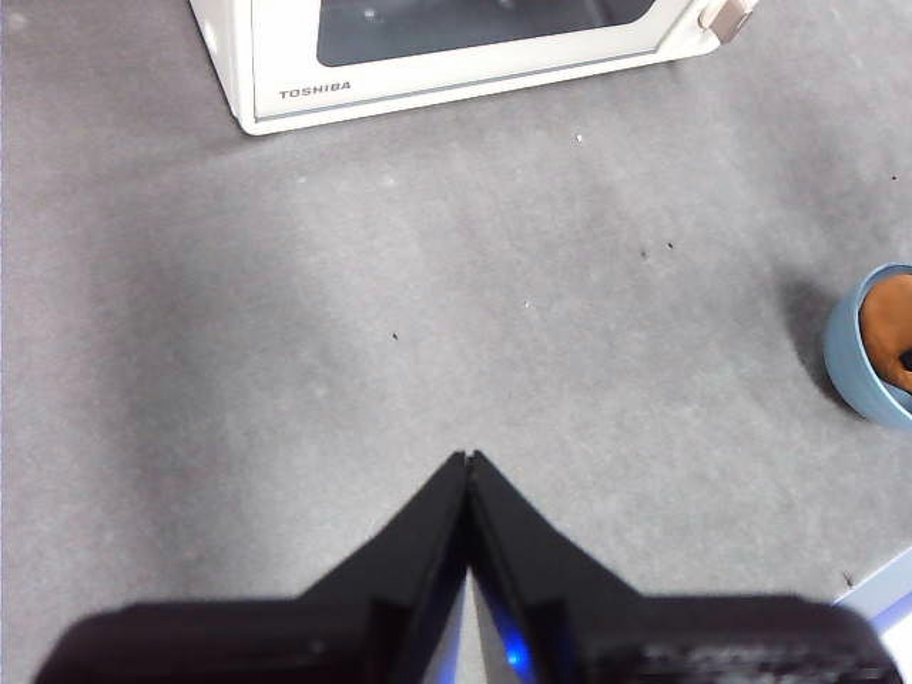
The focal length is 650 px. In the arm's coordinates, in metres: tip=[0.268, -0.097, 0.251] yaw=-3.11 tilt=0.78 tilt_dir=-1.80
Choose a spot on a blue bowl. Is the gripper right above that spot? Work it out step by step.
Blue bowl: at (881, 402)
Where the gripper would land: (356, 570)
Error right in the image ≈ 0.326 m
Error up in the image ≈ 0.103 m
Image right, in the arm's axes = (cos(yaw), sin(yaw)) = (cos(-3.11), sin(-3.11)) = (-1.000, -0.032)
Image up, in the arm's axes = (-sin(yaw), cos(yaw)) = (0.032, -1.000)
Move = error right · image right + error up · image up = 0.326 · (-1.000, -0.032) + 0.103 · (0.032, -1.000) = (-0.323, -0.113) m
Target = tip + move = (0.268, -0.097) + (-0.323, -0.113) = (-0.055, -0.210) m
Distance to move = √((-0.323)² + (-0.113)²) = 0.342 m
Lined up (within 0.02 m)? 0.342 ≥ 0.02, so no
